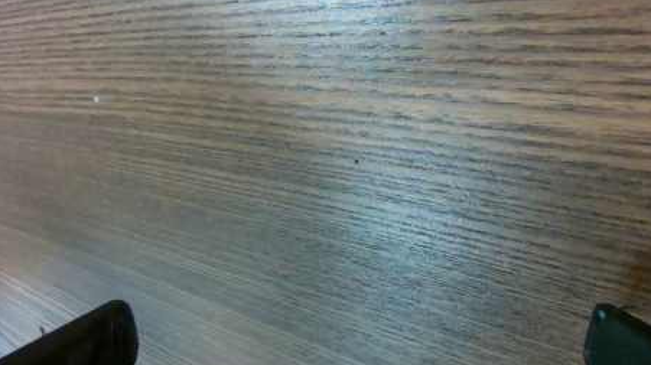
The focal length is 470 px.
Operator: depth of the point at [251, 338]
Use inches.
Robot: approx. 7.6 inches
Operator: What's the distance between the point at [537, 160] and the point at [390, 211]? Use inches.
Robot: approx. 1.6 inches
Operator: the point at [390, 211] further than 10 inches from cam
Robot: nope
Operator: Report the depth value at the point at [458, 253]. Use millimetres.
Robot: approx. 116 millimetres
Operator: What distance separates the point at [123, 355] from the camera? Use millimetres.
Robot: approx. 96 millimetres
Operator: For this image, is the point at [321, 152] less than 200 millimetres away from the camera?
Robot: yep
